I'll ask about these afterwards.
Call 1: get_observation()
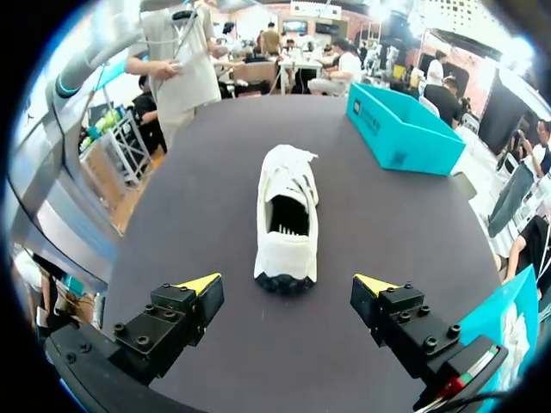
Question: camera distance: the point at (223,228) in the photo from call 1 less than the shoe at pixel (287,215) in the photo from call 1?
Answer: no

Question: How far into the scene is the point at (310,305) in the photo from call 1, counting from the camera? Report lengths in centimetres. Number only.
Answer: 23.5

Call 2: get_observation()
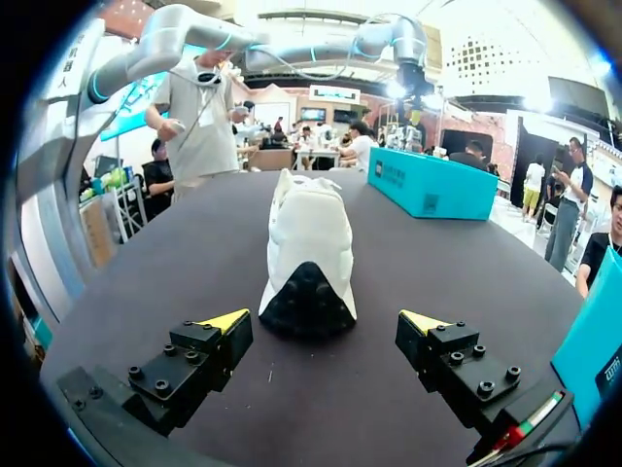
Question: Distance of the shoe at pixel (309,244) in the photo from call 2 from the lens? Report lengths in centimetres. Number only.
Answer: 13.2

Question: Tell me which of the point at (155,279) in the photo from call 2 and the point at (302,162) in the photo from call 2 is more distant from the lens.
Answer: point at (302,162) in the photo from call 2

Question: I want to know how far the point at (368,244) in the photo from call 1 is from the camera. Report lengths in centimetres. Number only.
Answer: 29.4

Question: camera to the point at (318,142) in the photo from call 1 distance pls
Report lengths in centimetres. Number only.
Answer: 48.3

